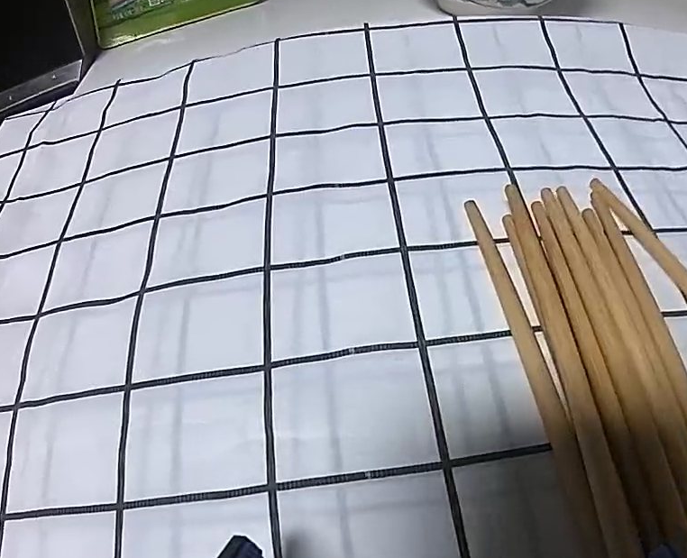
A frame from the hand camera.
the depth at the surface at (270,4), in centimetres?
38 cm
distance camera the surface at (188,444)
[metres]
0.15 m
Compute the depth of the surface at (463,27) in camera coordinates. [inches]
11 in
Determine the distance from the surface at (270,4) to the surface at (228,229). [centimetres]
25 cm
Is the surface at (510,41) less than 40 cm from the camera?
yep
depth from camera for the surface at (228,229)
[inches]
8 in
